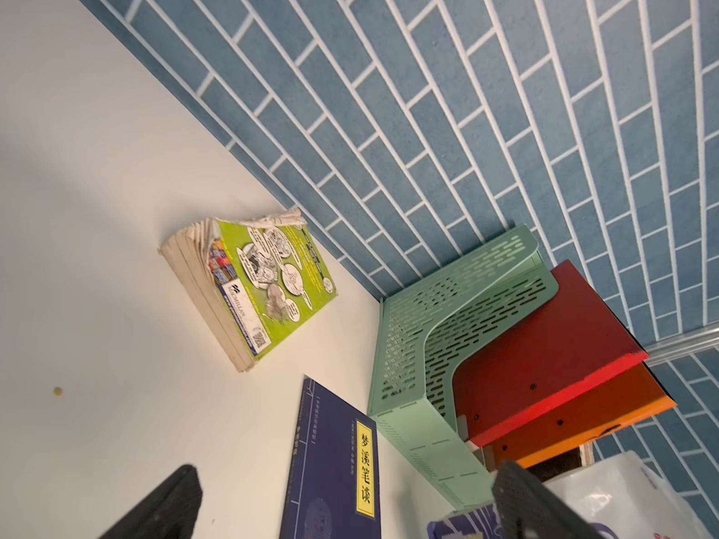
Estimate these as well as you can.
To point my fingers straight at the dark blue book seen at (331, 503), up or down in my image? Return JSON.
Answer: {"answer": "down"}
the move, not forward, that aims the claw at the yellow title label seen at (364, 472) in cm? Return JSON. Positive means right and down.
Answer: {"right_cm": 2.0, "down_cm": 24.7}
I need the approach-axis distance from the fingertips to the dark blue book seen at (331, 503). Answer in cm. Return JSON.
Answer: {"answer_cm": 12.0}
